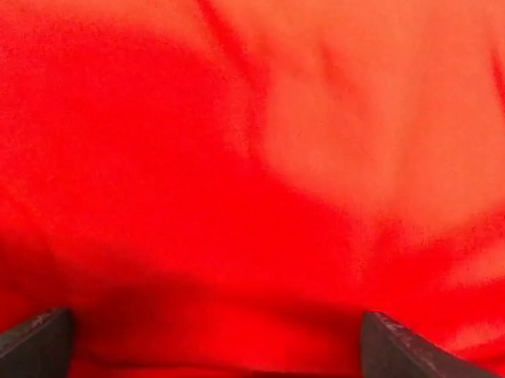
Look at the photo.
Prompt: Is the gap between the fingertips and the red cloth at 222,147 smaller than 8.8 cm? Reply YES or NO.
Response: YES

